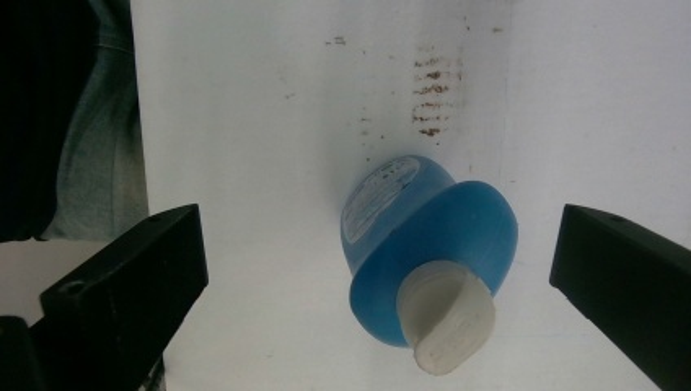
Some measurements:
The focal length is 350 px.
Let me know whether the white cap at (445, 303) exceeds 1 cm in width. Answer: Yes.
